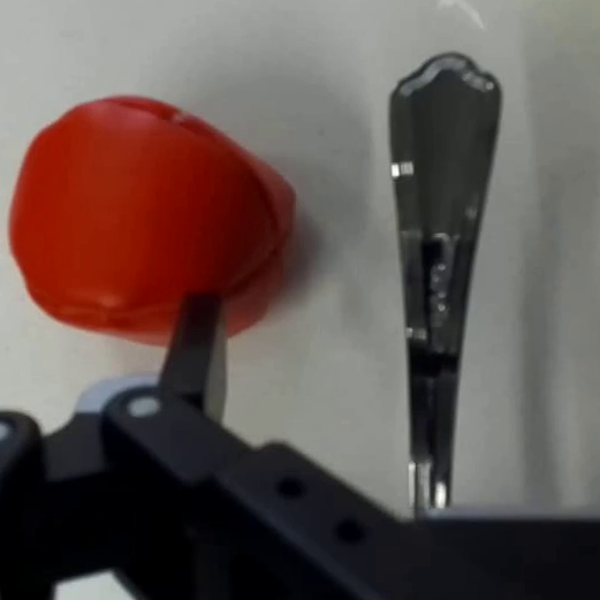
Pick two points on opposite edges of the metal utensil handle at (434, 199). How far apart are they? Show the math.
True size: about 7.2 cm
Edge pixels: (409, 431), (451, 53)
Size in the image = sqrt((451 - 409)^2 + (431 - 53)^2) = 380 px
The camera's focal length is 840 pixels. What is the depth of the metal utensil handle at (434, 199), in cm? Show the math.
Distance from the camera = focal length * true size / size in the image = 840 * 7.2 / 380 = 15.9 cm
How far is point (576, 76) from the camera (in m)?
0.202
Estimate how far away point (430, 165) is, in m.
0.160
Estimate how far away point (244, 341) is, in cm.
20.6
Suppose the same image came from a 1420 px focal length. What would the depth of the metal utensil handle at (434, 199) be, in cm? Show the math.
Distance from the camera = focal length * true size / size in the image = 1420 * 7.2 / 380 = 26.9 cm
